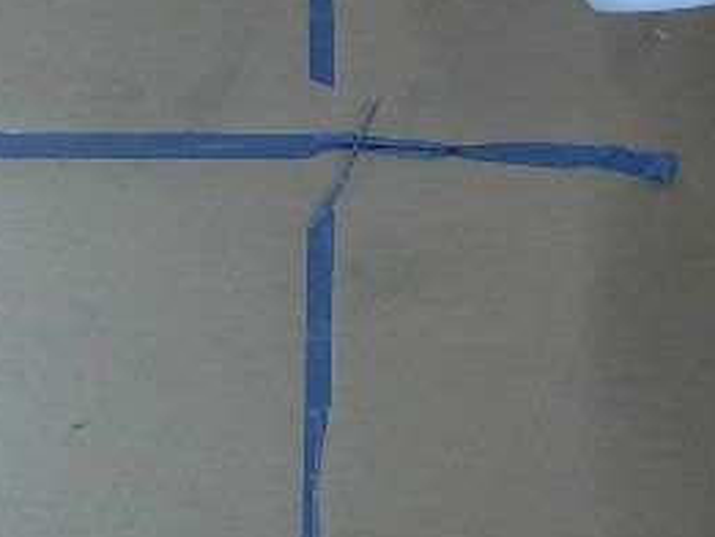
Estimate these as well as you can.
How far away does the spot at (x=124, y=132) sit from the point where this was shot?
47.8 centimetres
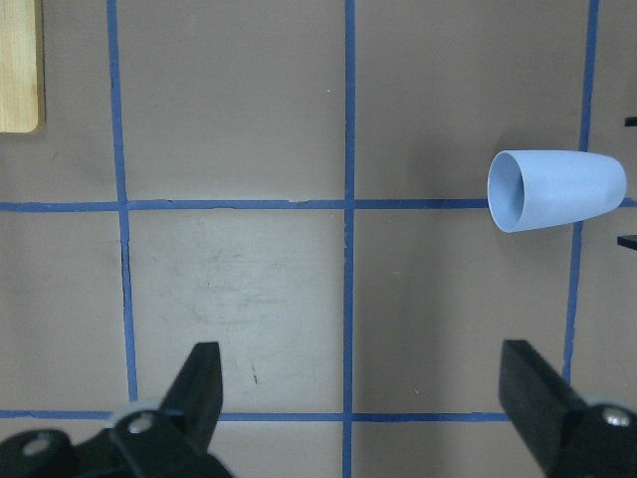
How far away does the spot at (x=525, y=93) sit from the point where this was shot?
46.9 centimetres
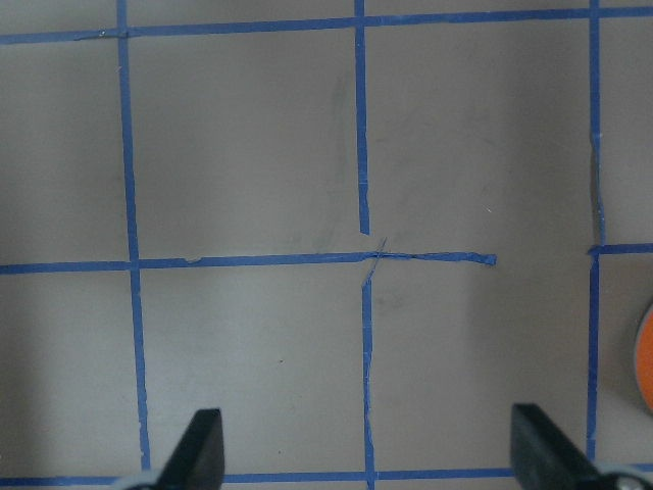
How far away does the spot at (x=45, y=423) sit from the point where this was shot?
51.3 centimetres
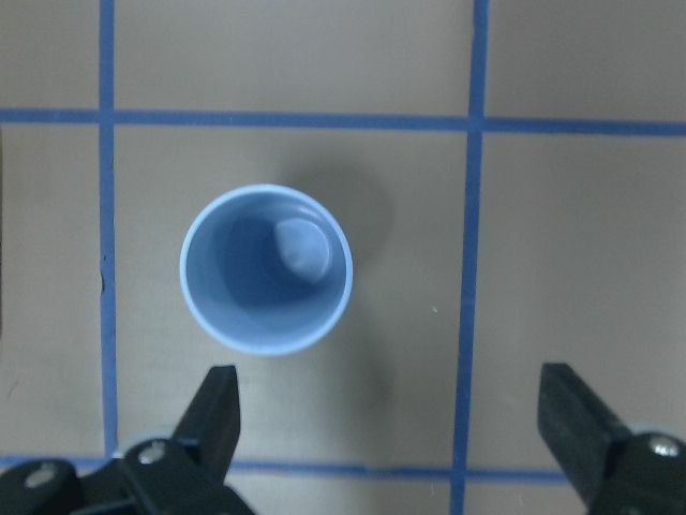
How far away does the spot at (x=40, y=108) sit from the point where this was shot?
32.5 centimetres
